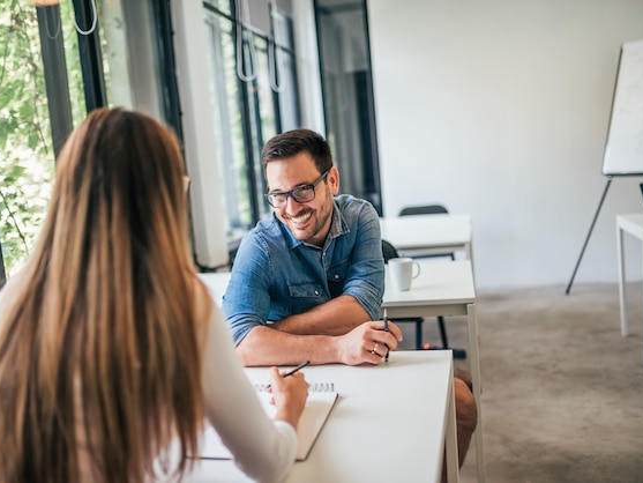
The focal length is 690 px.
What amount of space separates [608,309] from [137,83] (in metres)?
3.45

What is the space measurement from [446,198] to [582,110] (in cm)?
129

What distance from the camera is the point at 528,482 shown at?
95.0 inches

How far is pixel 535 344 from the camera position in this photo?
4.09 m

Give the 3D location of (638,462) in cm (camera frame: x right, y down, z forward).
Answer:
(114, 80, 250)

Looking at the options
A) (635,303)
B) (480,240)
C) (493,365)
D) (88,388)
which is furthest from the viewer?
(480,240)

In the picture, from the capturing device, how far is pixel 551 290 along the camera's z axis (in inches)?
219

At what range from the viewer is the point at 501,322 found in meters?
4.68

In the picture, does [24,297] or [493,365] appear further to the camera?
[493,365]

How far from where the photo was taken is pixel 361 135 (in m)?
6.53

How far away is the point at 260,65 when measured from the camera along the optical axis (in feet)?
17.9

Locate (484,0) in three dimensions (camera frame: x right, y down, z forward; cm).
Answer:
(134, -198, 569)

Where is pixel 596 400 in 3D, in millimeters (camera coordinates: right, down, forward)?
(1249, 722, 3154)

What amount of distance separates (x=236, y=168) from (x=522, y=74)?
2534 millimetres

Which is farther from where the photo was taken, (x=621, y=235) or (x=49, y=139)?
(x=621, y=235)

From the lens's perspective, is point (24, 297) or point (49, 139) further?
point (49, 139)

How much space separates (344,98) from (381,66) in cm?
75

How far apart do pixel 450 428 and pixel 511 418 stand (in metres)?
1.55

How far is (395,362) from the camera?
1.67m

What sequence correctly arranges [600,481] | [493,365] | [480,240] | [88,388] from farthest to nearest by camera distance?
[480,240] → [493,365] → [600,481] → [88,388]

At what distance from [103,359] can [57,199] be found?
0.22 metres

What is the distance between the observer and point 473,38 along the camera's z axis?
5743 mm

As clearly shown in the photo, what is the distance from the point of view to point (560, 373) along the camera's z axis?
355cm
